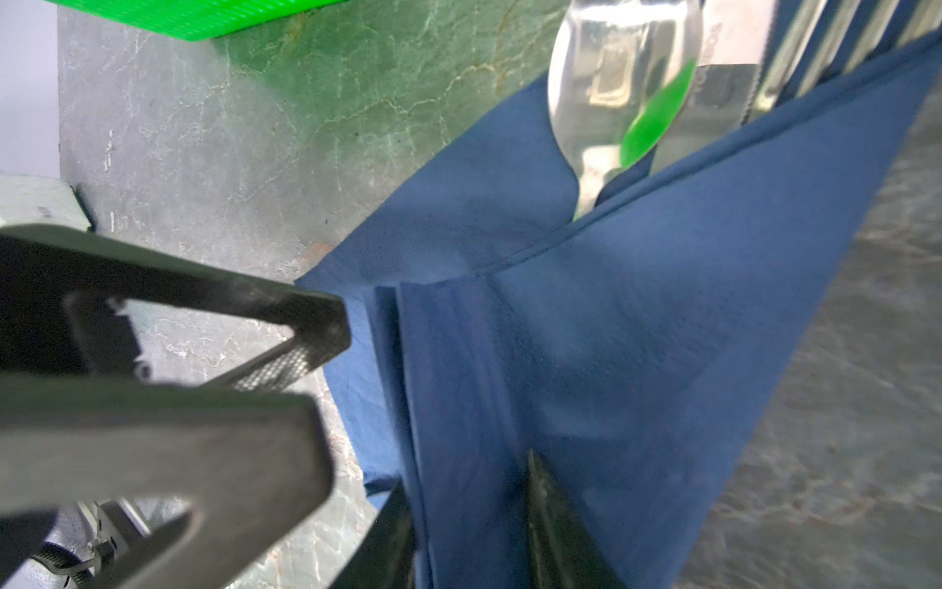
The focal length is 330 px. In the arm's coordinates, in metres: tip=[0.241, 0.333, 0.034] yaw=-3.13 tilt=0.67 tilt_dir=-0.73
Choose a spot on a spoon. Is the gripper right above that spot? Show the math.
Spoon: pixel (626, 50)
Where the gripper would land: (472, 473)
Error right in the image ≈ 0.038 m
Error up in the image ≈ 0.104 m
Image right, in the arm's axes = (cos(yaw), sin(yaw)) = (cos(-3.13), sin(-3.13)) = (-1.000, -0.012)
Image up, in the arm's axes = (-sin(yaw), cos(yaw)) = (0.012, -1.000)
Move = error right · image right + error up · image up = 0.038 · (-1.000, -0.012) + 0.104 · (0.012, -1.000) = (-0.037, -0.104) m
Goal = tip + move = (0.241, 0.333) + (-0.037, -0.104) = (0.204, 0.229) m
Length of the move = √((-0.037)² + (-0.104)²) = 0.110 m
Lined up (within 0.02 m)? 0.110 ≥ 0.02, so no
